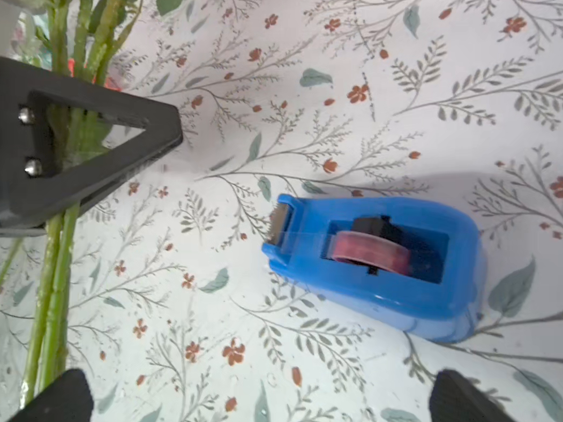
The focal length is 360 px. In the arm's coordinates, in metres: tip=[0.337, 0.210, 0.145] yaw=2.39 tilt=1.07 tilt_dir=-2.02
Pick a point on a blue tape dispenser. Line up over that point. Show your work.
Blue tape dispenser: pixel (375, 262)
Spot straight below the gripper: (382, 404)
Offset right in the picture ≈ 0.018 m
Offset up in the picture ≈ 0.054 m
Picture right, in the arm's axes = (cos(yaw), sin(yaw)) = (cos(2.39), sin(2.39)) = (-0.731, 0.683)
Picture up, in the arm's axes = (-sin(yaw), cos(yaw)) = (-0.683, -0.731)
Move = offset right × picture right + offset up × picture up = 0.018 × (-0.731, 0.683) + 0.054 × (-0.683, -0.731) = (-0.050, -0.027) m
Goal = tip + move = (0.337, 0.210) + (-0.050, -0.027) = (0.287, 0.183) m
Distance to move = √((-0.050)² + (-0.027)²) = 0.057 m
Lined up before the move (within 0.02 m)? 0.057 ≥ 0.02, so no
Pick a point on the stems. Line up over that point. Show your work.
Stems: pixel (60, 262)
Spot straight below the gripper: (382, 404)
Offset right in the picture ≈ -0.097 m
Offset up in the picture ≈ 0.046 m
Picture right, in the arm's axes = (cos(yaw), sin(yaw)) = (cos(2.39), sin(2.39)) = (-0.731, 0.683)
Picture up, in the arm's axes = (-sin(yaw), cos(yaw)) = (-0.683, -0.731)
Move = offset right × picture right + offset up × picture up = -0.097 × (-0.731, 0.683) + 0.046 × (-0.683, -0.731) = (0.039, -0.100) m
Goal = tip + move = (0.337, 0.210) + (0.039, -0.100) = (0.376, 0.110) m
Distance to move = √(0.039² + (-0.100)²) = 0.107 m
Lined up before the move (within 0.02 m)? 0.107 ≥ 0.02, so no
